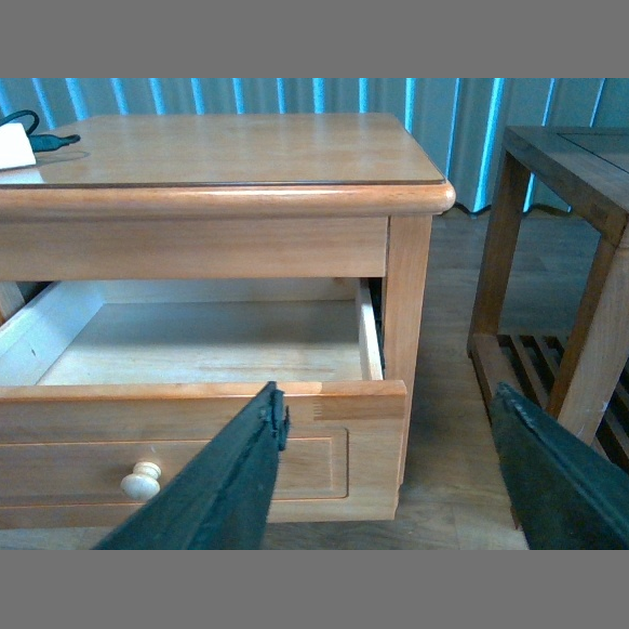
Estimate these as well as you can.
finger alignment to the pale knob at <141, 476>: Left 15 cm and down 19 cm.
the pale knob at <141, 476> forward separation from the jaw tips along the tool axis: 12 cm.
